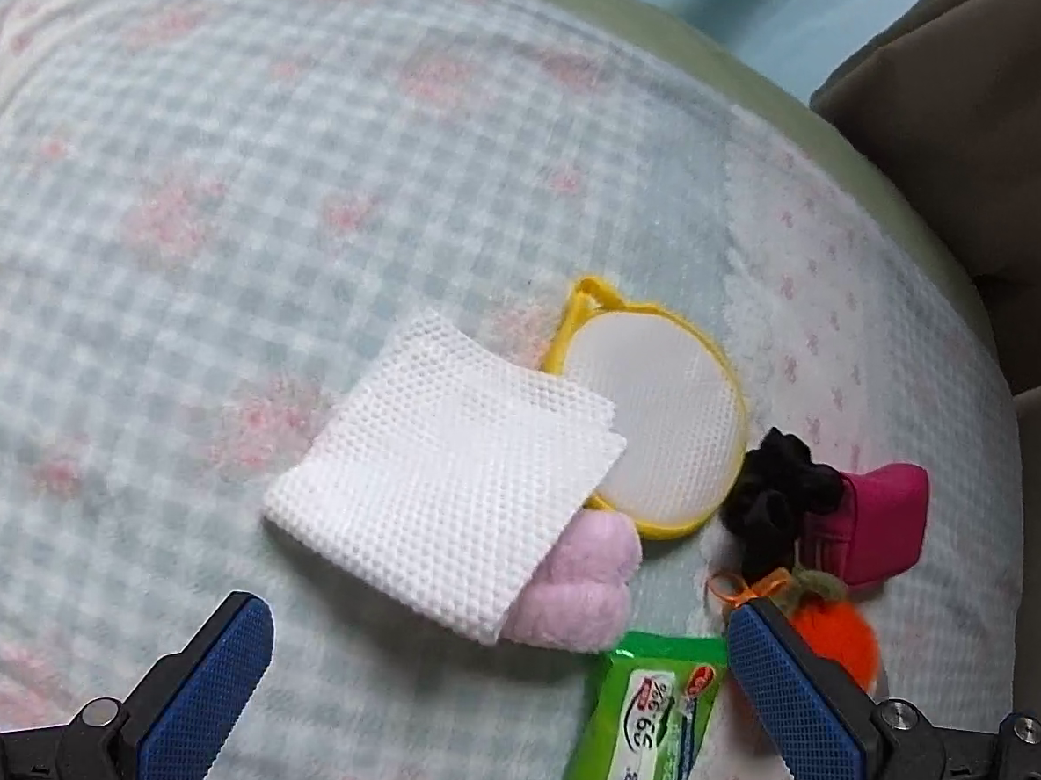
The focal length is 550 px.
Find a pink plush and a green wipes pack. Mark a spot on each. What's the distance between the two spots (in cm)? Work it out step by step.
Pink plush: pixel (576, 589), depth ≈ 17.3 cm
Green wipes pack: pixel (633, 765), depth ≈ 19.0 cm
Difference in the image plane ≈ 8.9 cm
Depth difference = 19.0 - 17.3 = 1.7 cm
Straight-line distance = √(difference in the image plane² + depth difference²) = √(8.9² + 1.7²) = 9.1 cm
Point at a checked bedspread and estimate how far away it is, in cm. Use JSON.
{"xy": [150, 260], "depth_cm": 17.8}
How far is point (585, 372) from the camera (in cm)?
21.7
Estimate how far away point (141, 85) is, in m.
0.184
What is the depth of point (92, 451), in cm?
16.0
